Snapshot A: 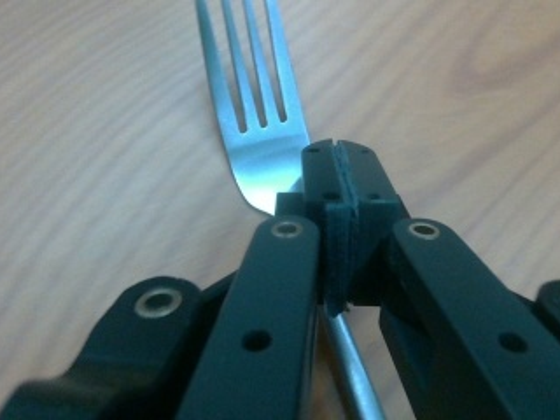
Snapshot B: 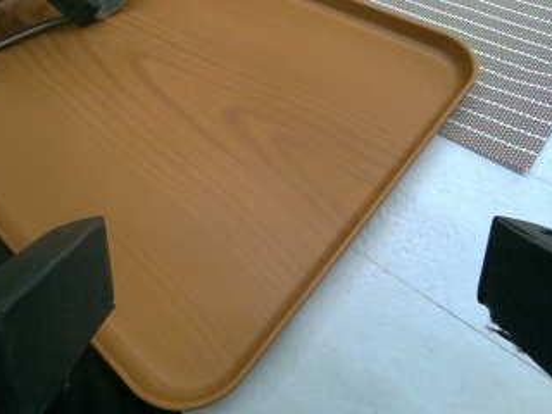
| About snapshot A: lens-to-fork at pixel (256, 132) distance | 10.6 centimeters |
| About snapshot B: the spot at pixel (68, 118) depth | 24.6 centimeters |
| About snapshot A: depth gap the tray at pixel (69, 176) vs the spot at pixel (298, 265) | 3.3 centimeters |
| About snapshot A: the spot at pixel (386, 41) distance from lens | 11.8 centimeters |
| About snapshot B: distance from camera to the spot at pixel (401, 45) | 25.2 centimeters |
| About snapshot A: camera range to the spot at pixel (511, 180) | 11.9 centimeters |
